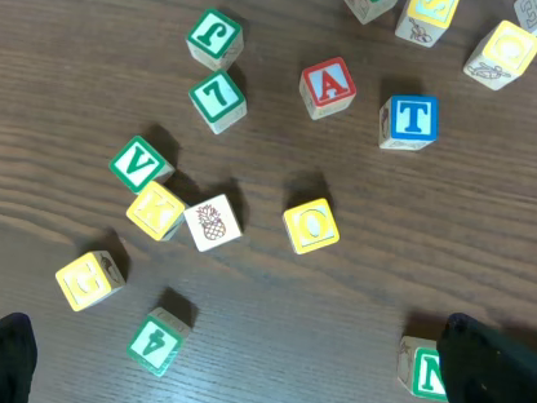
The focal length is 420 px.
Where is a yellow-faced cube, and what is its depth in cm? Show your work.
Position in the image: (309, 220)
Endpoints: (288, 234), (333, 218)
Apparent size = √((333 - 288)² + (234 - 218)²) = 48 px
Real size ≈ 3.1 cm
Depth = focal length · real size / apparent size = 420 · 3.1 / 48 = 27.1 cm
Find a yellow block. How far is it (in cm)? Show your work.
Position in the image: (511, 47)
Endpoints: (492, 36), (532, 60)
Apparent size = √((532 - 492)² + (60 - 36)²) = 47 px
Real size ≈ 3.0 cm
Depth = focal length · real size / apparent size = 420 · 3.0 / 47 = 26.8 cm
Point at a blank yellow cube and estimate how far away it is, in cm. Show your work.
Position in the image: (91, 279)
Endpoints: (64, 294), (114, 265)
Apparent size = √((114 - 64)² + (294 - 265)²) = 58 px
Real size ≈ 3.7 cm
Depth = focal length · real size / apparent size = 420 · 3.7 / 58 = 26.8 cm
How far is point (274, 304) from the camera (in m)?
0.299
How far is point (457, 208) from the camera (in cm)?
29.8
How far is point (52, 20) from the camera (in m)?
0.340
